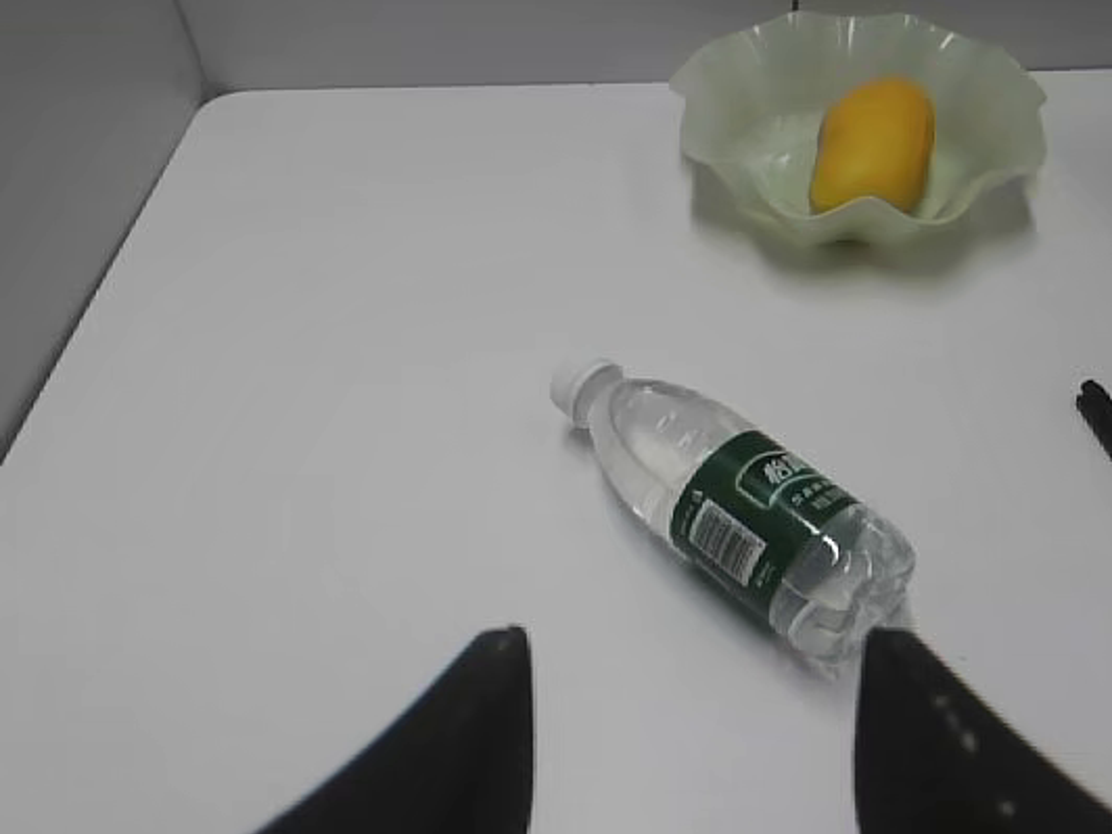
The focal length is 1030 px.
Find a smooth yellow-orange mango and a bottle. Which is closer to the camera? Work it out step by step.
Smooth yellow-orange mango: pixel (874, 147), depth ≈ 55.6 cm
Bottle: pixel (736, 502), depth ≈ 38.4 cm
Compare the depths: 38.4 < 55.6
Answer: bottle
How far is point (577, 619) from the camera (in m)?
0.408
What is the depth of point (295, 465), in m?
0.466
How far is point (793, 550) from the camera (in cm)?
36.9
